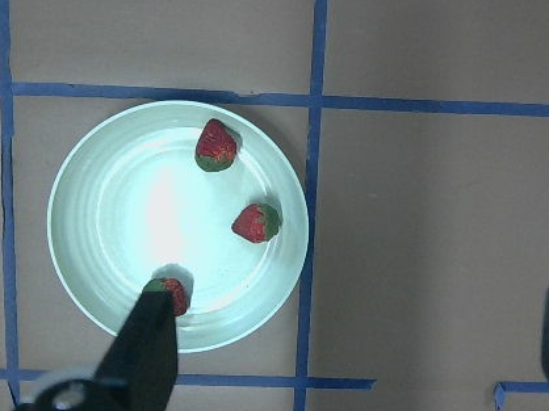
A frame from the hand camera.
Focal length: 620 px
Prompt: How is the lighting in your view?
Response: The scene is lit evenly enough to see clearly, with soft shadows and a pale glare on the dish.

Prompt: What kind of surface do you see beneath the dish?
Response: A brown, paper-like surface with blue tape lines

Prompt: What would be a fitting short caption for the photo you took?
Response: Three strawberries on a round plate

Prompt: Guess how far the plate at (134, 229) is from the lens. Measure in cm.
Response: 49.0 cm

